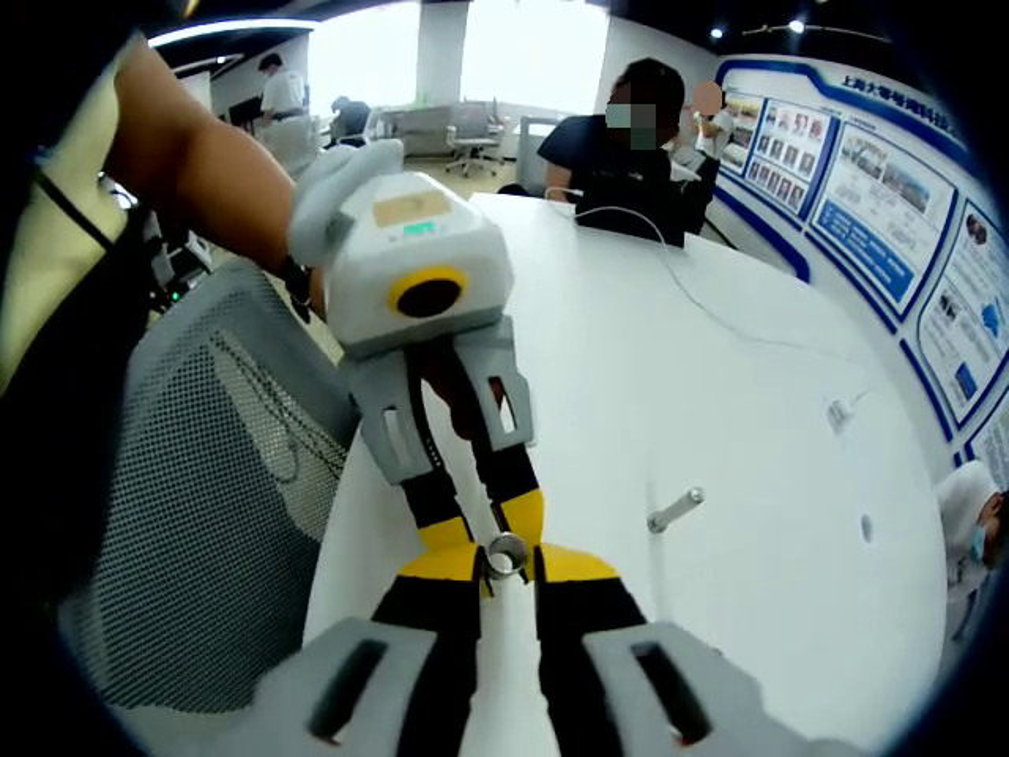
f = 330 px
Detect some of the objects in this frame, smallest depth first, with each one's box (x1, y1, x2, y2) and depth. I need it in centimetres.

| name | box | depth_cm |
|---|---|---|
| black laptop | [575, 170, 684, 248] | 48.3 |
| gray office chair | [516, 117, 560, 197] | 105.2 |
| gray office chair | [445, 103, 501, 177] | 305.2 |

